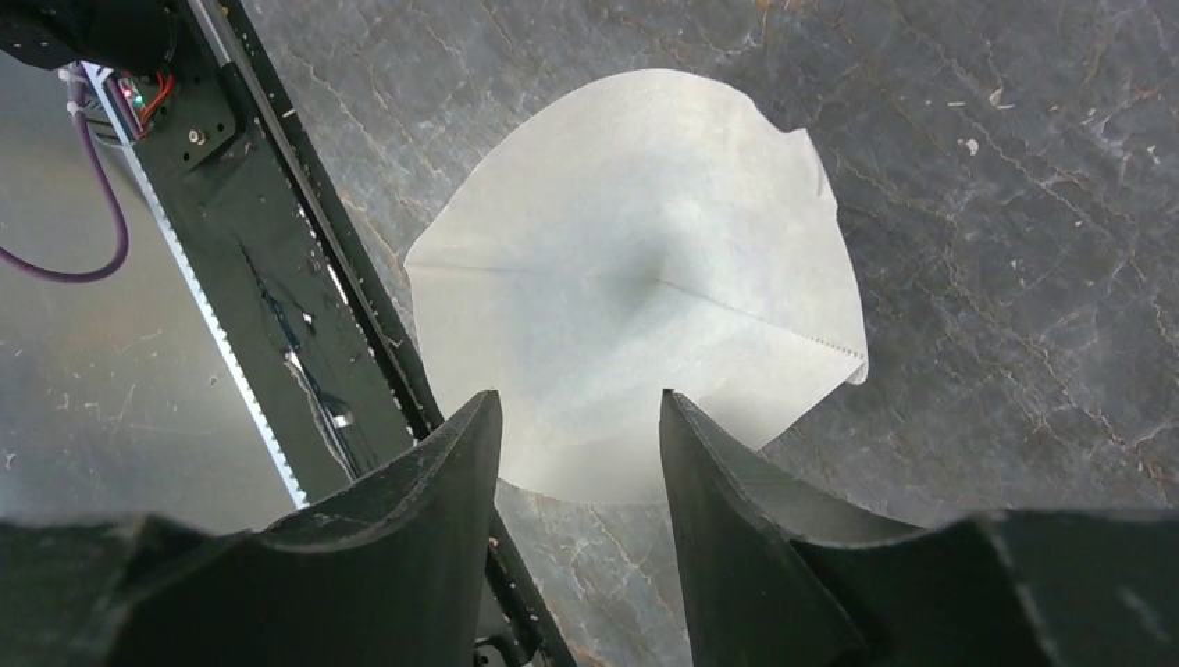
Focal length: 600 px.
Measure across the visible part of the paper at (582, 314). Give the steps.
Real size ≈ 11.2 cm
Edges: (436, 391), (828, 185)
Apparent size = √((828 − 436)² + (391 − 185)²) = 443 px
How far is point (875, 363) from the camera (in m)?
0.334
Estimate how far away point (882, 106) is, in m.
0.317
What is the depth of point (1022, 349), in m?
0.311
